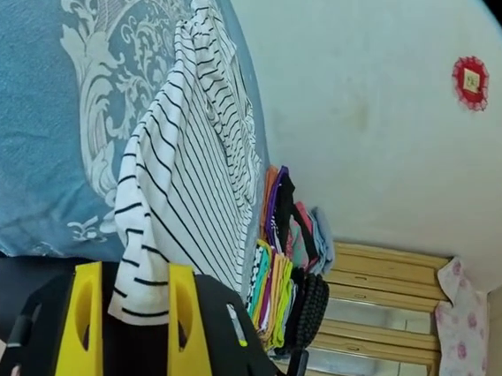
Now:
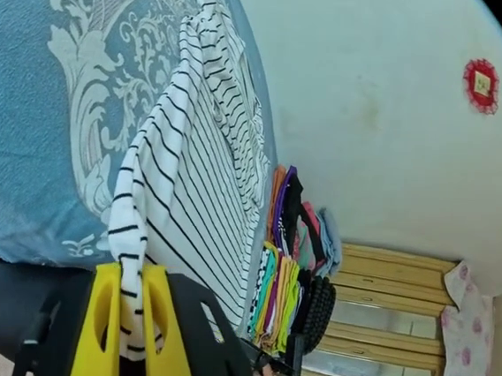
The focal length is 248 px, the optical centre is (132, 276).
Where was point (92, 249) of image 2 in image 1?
[95, 232]
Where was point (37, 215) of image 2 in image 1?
[46, 195]
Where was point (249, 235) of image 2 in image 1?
[243, 231]
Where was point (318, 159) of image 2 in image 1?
[309, 159]
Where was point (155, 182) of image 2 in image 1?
[154, 170]
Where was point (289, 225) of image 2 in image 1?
[282, 223]
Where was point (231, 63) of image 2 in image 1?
[222, 65]
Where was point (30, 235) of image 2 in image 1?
[36, 218]
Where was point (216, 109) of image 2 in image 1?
[209, 108]
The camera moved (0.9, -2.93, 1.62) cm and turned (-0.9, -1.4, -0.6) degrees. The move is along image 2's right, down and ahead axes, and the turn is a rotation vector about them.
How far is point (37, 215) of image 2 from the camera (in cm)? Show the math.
Same point in image 1: (46, 195)
Lens distortion: too large to triangulate
Estimated depth ≈ 22.2 cm
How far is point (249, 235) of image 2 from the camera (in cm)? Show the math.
Same point in image 1: (243, 231)
Lens distortion: too large to triangulate
Estimated depth ≈ 83.4 cm
